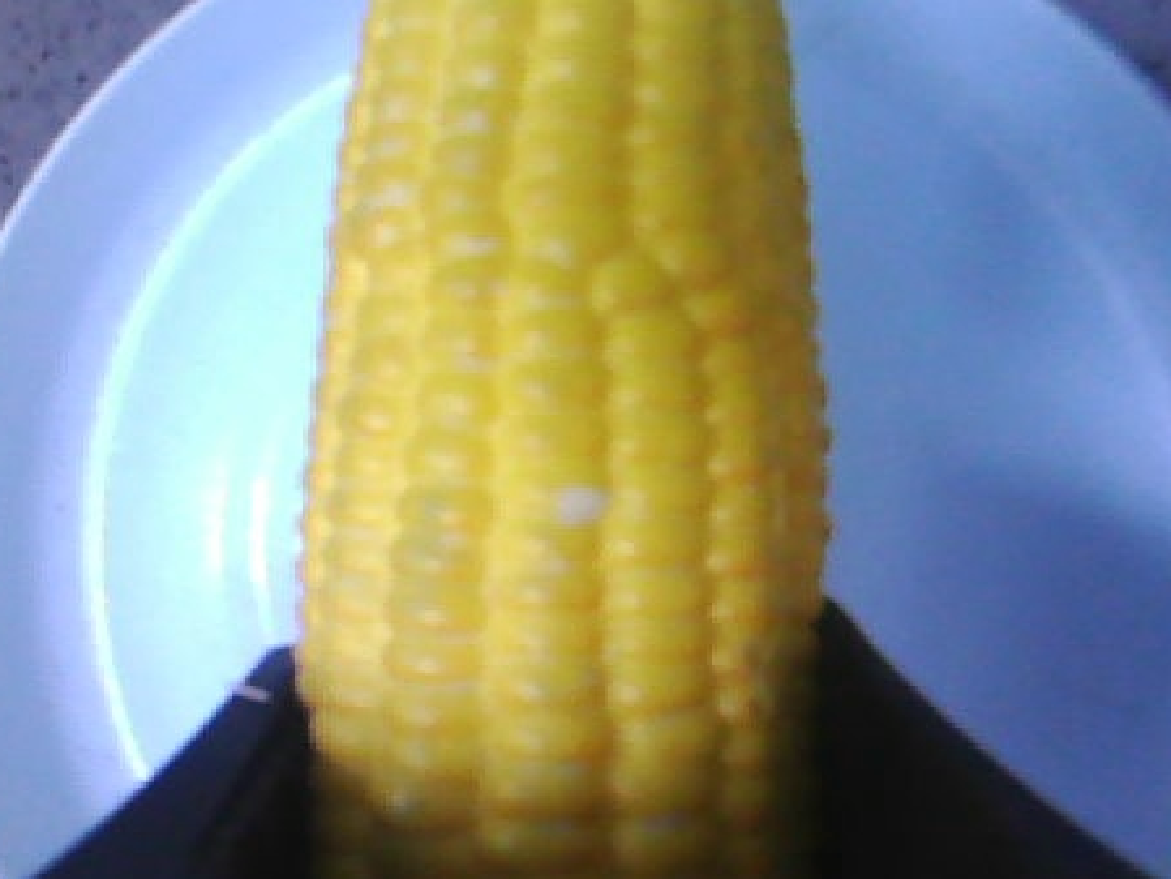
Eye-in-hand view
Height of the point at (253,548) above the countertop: 0.0 centimetres
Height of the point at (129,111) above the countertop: 1.6 centimetres
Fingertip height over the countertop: 6.6 centimetres
